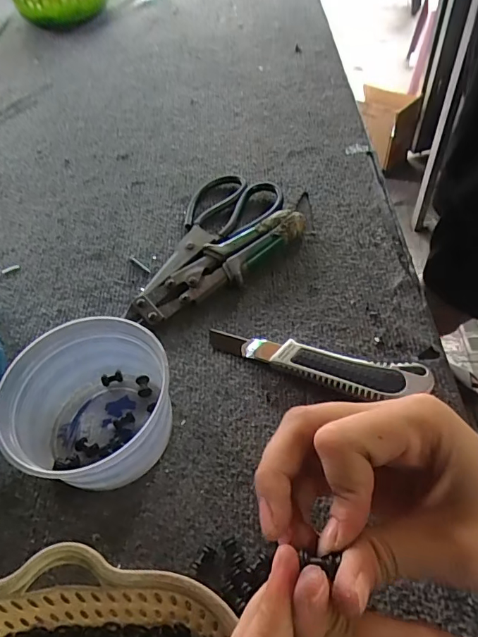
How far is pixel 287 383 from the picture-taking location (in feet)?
1.21

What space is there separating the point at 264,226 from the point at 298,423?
308 mm

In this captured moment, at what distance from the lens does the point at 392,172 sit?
2149 mm

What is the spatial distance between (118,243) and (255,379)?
0.23 meters

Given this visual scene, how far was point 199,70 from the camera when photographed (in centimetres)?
73.5

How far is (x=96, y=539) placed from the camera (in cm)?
30.6

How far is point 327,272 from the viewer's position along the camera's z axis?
1.441 feet

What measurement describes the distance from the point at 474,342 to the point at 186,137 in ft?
4.21

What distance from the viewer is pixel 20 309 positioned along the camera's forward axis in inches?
17.36

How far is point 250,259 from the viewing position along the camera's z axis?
1.436ft

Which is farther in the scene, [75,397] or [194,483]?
[75,397]

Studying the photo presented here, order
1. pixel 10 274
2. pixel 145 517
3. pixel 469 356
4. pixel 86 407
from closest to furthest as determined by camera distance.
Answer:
pixel 145 517 < pixel 86 407 < pixel 10 274 < pixel 469 356

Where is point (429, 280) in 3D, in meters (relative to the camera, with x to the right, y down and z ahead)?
(0.386, -0.076, 0.915)

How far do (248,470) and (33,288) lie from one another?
287 millimetres

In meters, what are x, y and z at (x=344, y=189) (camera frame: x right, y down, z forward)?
(0.120, -0.147, 0.515)

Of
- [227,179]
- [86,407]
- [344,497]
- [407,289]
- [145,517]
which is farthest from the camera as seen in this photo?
[227,179]

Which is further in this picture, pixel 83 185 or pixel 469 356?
pixel 469 356

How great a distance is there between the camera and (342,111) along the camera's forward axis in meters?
0.61

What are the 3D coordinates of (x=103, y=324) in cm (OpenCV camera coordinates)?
(-10.2, 0.5, 34.0)

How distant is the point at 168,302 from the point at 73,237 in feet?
0.54

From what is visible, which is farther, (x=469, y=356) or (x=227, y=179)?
(x=469, y=356)

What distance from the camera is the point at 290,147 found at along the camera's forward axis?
57.1 cm

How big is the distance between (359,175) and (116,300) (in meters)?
0.31
